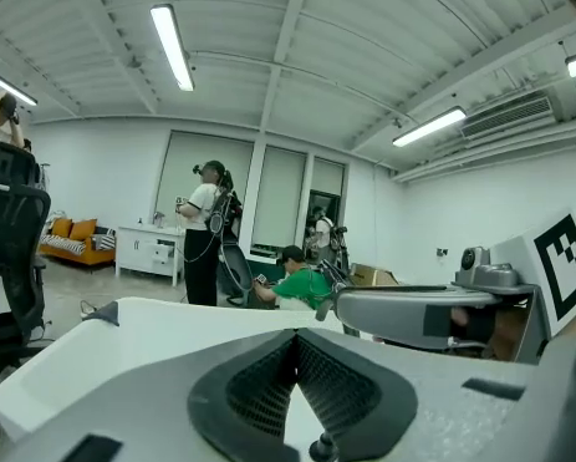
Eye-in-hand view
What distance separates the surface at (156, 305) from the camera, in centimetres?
approx. 71.5 cm
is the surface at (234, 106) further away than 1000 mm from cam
yep
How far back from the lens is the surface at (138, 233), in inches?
approx. 89.7 in
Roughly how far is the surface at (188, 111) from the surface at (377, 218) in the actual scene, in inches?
approx. 163.2 in
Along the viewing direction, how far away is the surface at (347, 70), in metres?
approx. 1.744 m
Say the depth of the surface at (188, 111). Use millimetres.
approx. 2708 mm
